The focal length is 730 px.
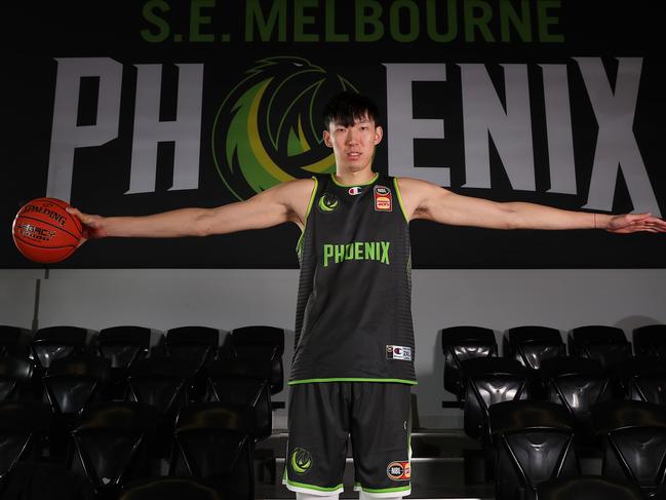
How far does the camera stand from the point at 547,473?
12.3 feet

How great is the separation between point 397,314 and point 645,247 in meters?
5.21

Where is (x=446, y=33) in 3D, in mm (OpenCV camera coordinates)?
(1136, -2159, 7253)

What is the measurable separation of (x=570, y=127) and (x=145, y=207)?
13.6 ft

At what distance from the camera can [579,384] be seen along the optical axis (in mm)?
4757

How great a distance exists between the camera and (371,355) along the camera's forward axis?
7.35 feet

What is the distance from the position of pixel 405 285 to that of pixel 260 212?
0.59m

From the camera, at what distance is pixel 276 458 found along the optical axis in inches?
185

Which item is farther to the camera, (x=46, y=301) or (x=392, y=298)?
(x=46, y=301)

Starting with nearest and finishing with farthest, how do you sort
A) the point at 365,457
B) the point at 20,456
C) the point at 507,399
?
the point at 365,457 → the point at 20,456 → the point at 507,399

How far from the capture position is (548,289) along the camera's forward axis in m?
6.80

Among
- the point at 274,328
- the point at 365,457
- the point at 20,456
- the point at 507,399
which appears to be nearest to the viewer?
the point at 365,457

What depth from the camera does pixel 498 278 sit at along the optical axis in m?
6.82

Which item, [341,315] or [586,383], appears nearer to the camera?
[341,315]

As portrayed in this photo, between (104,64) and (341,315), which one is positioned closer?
(341,315)

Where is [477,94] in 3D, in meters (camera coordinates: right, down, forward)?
(1.41, -1.51, 7.08)

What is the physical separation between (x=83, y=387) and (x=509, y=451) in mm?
2737

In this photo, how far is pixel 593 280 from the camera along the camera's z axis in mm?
6791

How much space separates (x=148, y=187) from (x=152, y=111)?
0.78 metres

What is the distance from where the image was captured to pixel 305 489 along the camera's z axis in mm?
2160

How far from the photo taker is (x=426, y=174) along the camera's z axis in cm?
688

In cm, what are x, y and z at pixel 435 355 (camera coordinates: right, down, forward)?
(94, 97, 669)

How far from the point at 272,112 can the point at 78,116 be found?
190 centimetres
